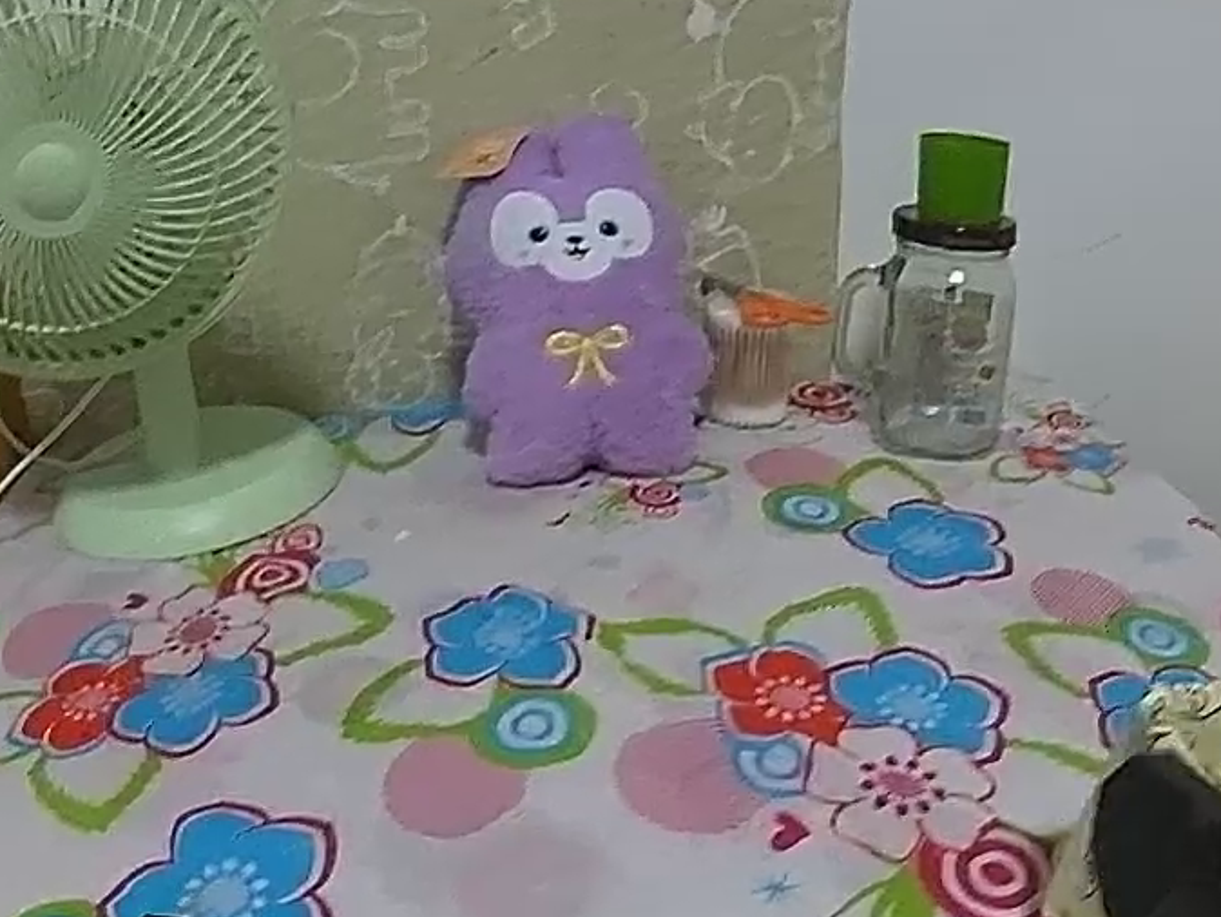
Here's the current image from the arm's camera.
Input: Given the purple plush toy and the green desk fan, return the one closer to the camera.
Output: the green desk fan
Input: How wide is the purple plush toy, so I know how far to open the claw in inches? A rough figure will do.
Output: 5 inches
